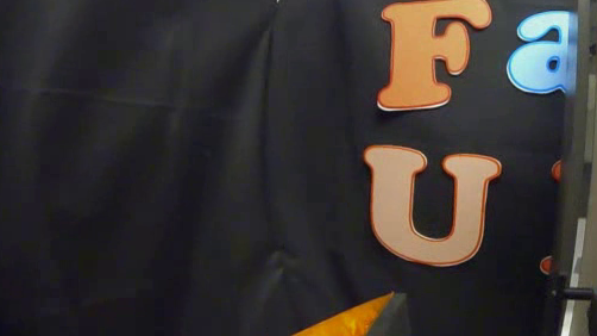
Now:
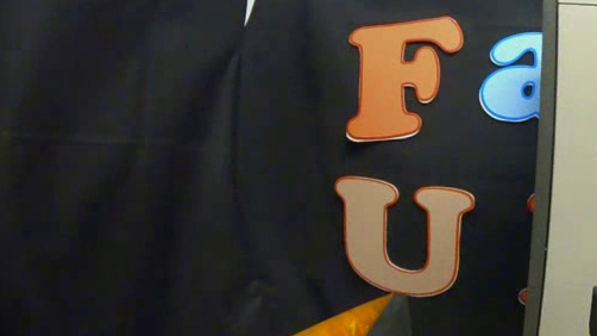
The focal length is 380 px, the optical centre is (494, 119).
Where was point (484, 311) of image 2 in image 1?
[506, 281]
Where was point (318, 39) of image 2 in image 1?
[349, 15]
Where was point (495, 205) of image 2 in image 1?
[521, 172]
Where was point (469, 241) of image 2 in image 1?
[494, 208]
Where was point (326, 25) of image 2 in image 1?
[358, 2]
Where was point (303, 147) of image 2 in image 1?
[334, 115]
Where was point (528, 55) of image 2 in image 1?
[553, 32]
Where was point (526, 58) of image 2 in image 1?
[551, 35]
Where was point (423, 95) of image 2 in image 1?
[453, 67]
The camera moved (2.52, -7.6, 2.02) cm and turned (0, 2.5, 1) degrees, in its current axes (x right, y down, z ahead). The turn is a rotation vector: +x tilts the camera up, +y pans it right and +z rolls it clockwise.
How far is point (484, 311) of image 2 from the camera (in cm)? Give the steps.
In image 1: (506, 281)
Lens distortion: too large to triangulate
Estimated depth ≈ 81.4 cm
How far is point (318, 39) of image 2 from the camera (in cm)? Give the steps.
In image 1: (349, 15)
Lens distortion: too large to triangulate
Estimated depth ≈ 93.1 cm
